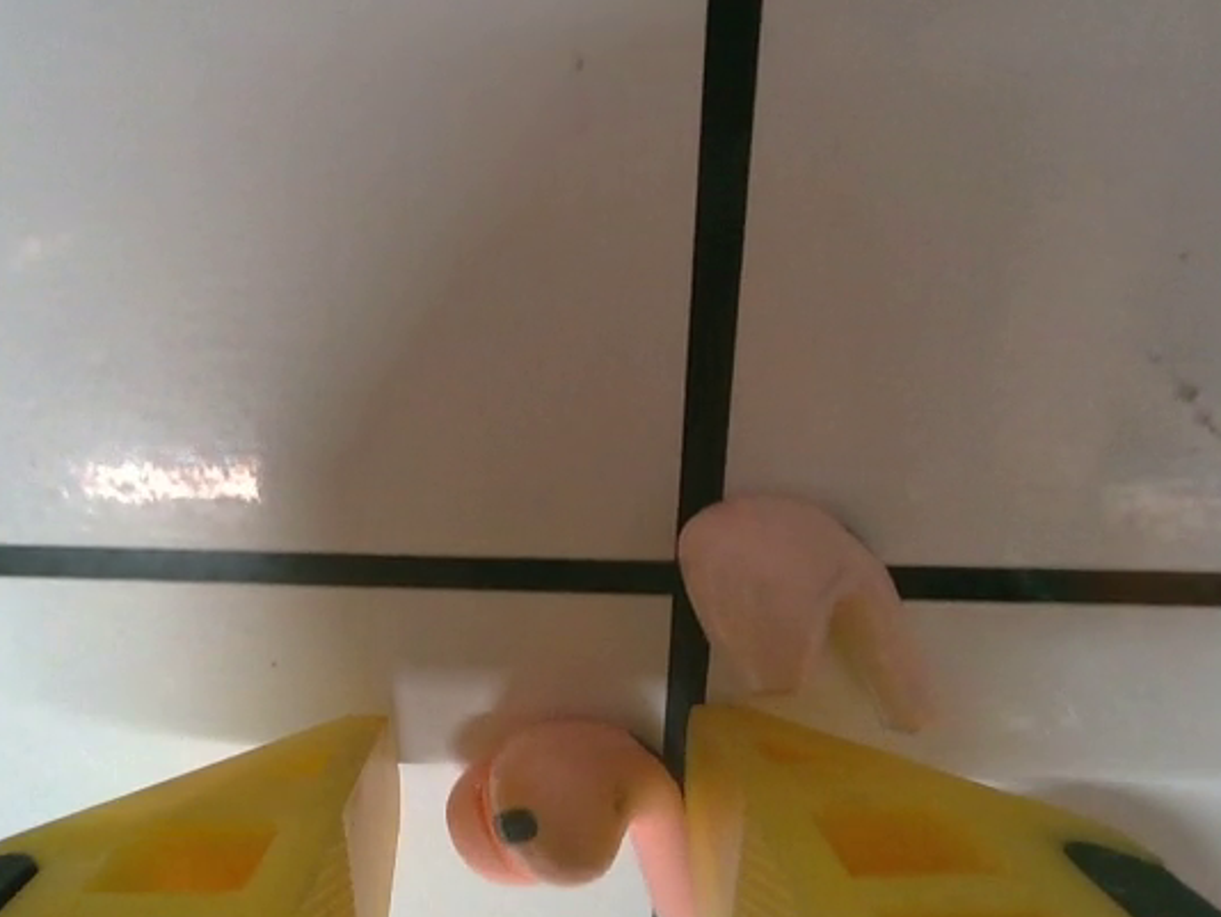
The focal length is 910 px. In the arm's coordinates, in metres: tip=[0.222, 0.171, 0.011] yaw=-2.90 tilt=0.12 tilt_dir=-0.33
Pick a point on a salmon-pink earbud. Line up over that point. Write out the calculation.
Salmon-pink earbud: pixel (547, 810)
Going straight down, the gripper lands at: (538, 759)
Offset right in the image ≈ 0.002 m
Offset up in the image ≈ 0.000 m
Image right, in the arm's axes = (cos(yaw), sin(yaw)) = (cos(-2.90), sin(-2.90)) = (-0.971, -0.239)
Image up, in the arm's axes = (-sin(yaw), cos(yaw)) = (0.239, -0.971)
Move = offset right × image right + offset up × image up = 0.002 × (-0.971, -0.239) + 0.000 × (0.239, -0.971) = (-0.002, 0.000) m
Target = tip + move = (0.222, 0.171) + (-0.002, 0.000) = (0.220, 0.171) m
Length of the move = √((-0.002)² + 0.000²) = 0.002 m
Lined up to begin with (within 0.02 m)? 0.002 < 0.02, so yes
